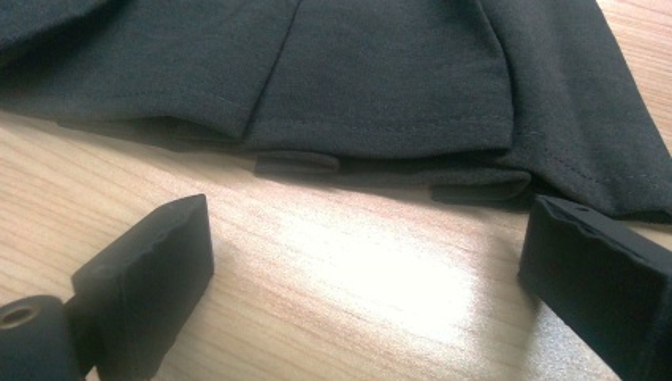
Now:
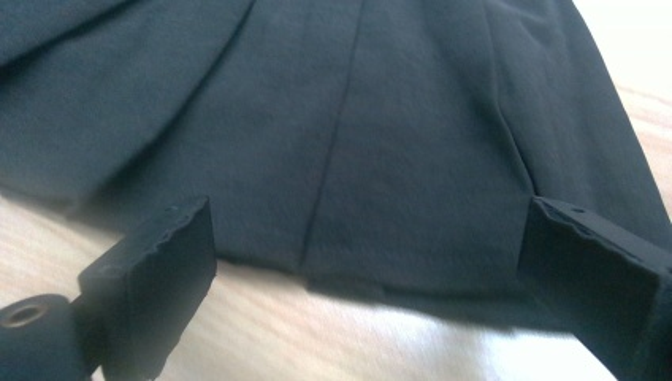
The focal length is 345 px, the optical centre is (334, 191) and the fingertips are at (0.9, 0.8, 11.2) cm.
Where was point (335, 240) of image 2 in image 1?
[286, 113]
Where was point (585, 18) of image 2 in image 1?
out of view
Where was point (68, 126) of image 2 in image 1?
out of view
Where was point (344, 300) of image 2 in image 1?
[297, 183]
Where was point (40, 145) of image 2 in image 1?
out of view
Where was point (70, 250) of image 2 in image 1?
out of view
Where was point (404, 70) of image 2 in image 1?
out of view
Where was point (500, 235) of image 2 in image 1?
[468, 100]
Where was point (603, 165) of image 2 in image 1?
[576, 52]
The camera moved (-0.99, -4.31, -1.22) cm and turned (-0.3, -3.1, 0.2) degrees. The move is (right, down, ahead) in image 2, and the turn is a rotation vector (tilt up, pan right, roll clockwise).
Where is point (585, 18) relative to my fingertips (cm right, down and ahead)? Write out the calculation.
Match in image 1: out of view, so can't triangulate
Estimated depth: about 18.6 cm
Right of the camera: about 13.7 cm
Down from the camera: about -9.4 cm
From the fingertips = (right, down, depth) - fingertips = (13.7, -9.4, 18.6) - (0.9, 0.8, 11.2) = (12.8, -10.2, 7.4) cm
Between the fingers? no
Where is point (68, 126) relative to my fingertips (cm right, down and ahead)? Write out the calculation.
Match in image 1: out of view, so can't triangulate
Estimated depth: about 15.5 cm
Right of the camera: about -12.1 cm
Down from the camera: about -3.0 cm
From the fingertips = (right, down, depth) - fingertips = (-12.1, -3.0, 15.5) - (0.9, 0.8, 11.2) = (-13.0, -3.8, 4.3) cm
Between the fingers? no
